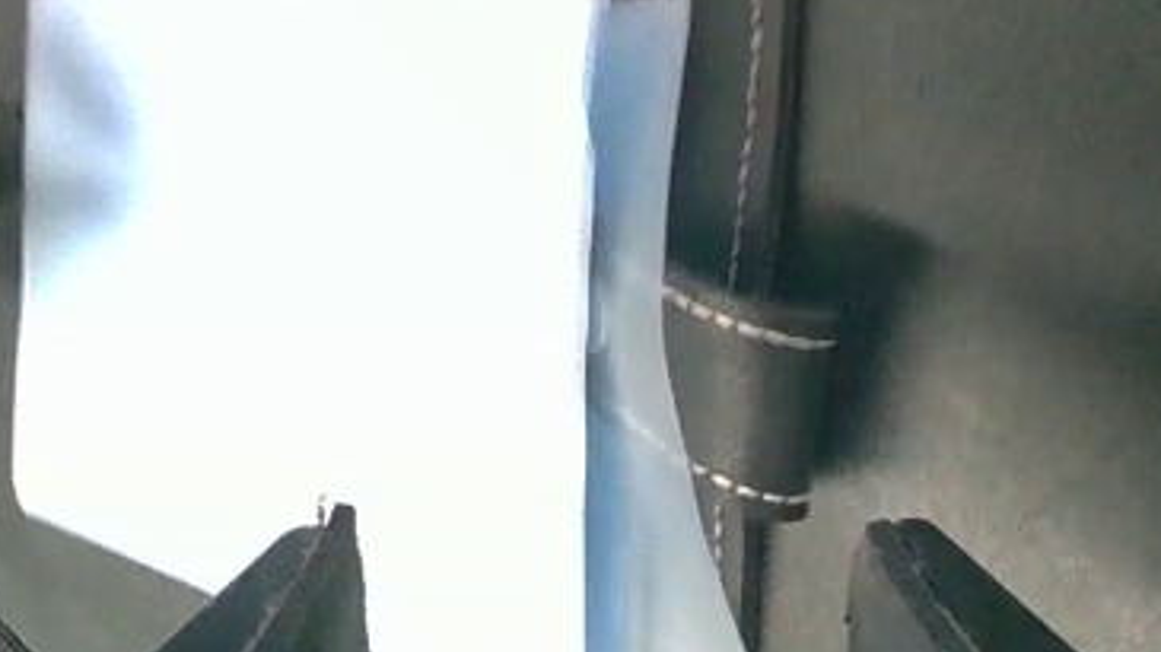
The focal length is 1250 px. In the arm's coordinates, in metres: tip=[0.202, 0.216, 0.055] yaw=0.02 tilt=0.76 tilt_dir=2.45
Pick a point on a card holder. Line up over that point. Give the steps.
Card holder: at (752, 354)
Going straight down, the gripper lands at: (879, 459)
Error right in the image ~ -0.009 m
Error up in the image ~ 0.012 m
Image right, in the arm's axes = (cos(yaw), sin(yaw)) = (cos(0.02), sin(0.02)) = (1.000, 0.020)
Image up, in the arm's axes = (-sin(yaw), cos(yaw)) = (-0.020, 1.000)
Move = error right * image right + error up * image up = -0.009 * (1.000, 0.020) + 0.012 * (-0.020, 1.000) = (-0.009, 0.012) m
New position = tip + move = (0.202, 0.216) + (-0.009, 0.012) = (0.193, 0.228) m
Length of the move = sqrt((-0.009)**2 + 0.012**2) = 0.015 m
Lined up to begin with (within 0.02 m)? 0.015 < 0.02, so yes
